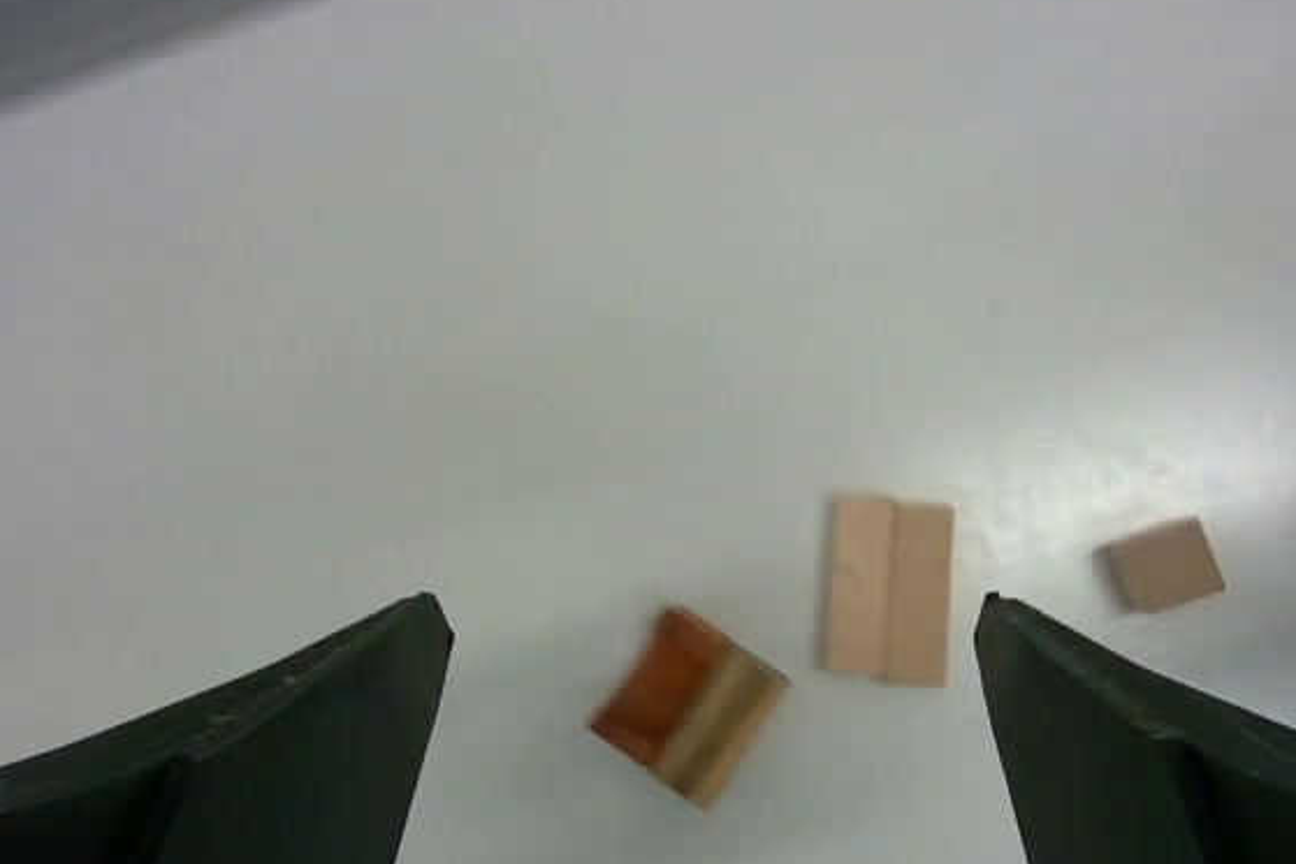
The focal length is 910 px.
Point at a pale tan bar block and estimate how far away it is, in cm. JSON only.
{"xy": [903, 589], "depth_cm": 38.3}
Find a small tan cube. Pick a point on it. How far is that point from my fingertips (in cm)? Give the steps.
Where the fingertips would meet: pixel (707, 617), depth ≈ 14.9 cm
Small tan cube: pixel (1162, 564), depth ≈ 37.3 cm
Ahead = object depth - fingertip depth = 37.3 - 14.9 = 22.4 cm
Right of the fingertips ≈ 17.8 cm
Down from the fingertips ≈ 0.6 cm
Distance = √(ahead² + right² + down²) = √(22.4² + 17.8² + 0.6²) = 28.6 cm
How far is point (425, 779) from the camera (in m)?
0.40
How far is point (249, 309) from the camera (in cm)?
43.4
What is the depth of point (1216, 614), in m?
0.38
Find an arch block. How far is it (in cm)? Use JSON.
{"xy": [689, 703], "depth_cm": 37.4}
